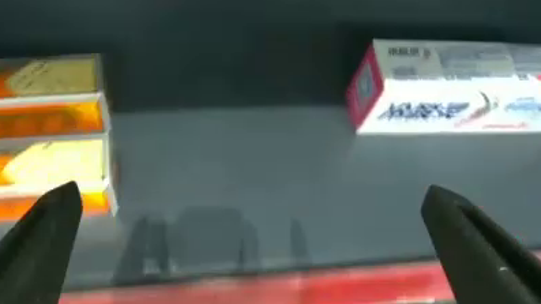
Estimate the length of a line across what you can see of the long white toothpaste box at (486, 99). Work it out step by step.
Physical size ≈ 6.7 cm
Endpoints: (486, 131), (488, 43)
Apparent size = √((488 − 486)² + (131 − 43)²) = 88 px
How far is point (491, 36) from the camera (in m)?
0.409
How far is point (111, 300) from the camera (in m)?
0.283
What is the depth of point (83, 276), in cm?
28.5
